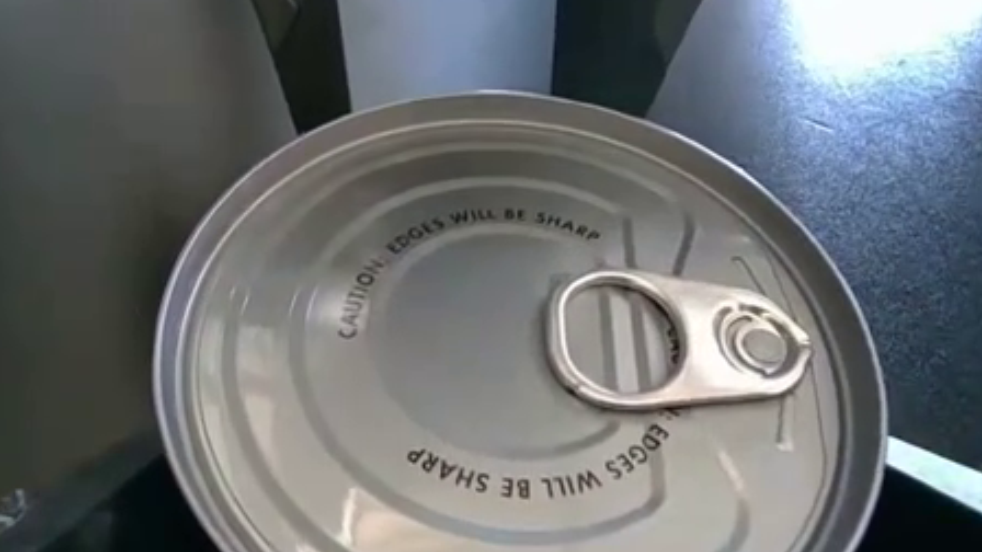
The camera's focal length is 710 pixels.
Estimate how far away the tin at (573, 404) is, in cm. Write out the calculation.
Actual size ≈ 8.4 cm
Endpoints: (156, 404), (884, 404)
Size in the image = 884 - 156 = 728 px
Distance from the camera = focal length × actual size / size in the image = 710 × 8.4 / 728 = 8.2 cm
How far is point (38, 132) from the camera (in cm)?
17.3
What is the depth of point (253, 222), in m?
0.092
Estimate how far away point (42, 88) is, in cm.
18.4
